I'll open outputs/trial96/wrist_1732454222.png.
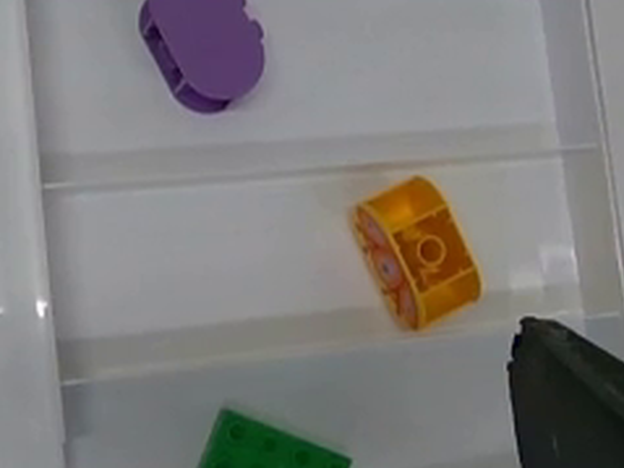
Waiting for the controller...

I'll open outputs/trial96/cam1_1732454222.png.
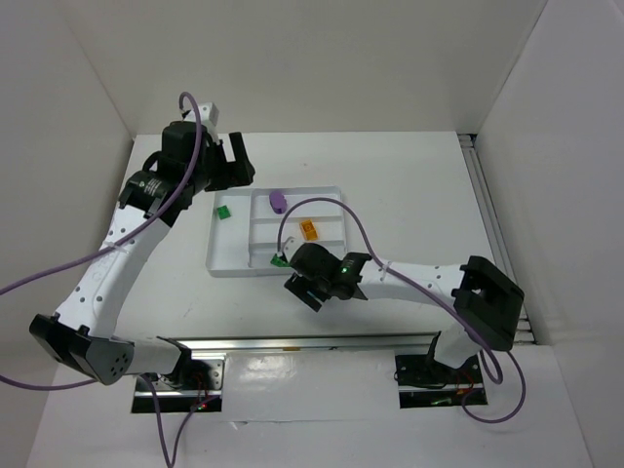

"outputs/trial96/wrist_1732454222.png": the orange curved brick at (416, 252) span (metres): 0.065
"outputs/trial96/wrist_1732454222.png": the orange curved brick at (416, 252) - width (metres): 0.043
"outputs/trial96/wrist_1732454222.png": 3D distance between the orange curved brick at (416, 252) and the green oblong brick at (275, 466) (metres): 0.113
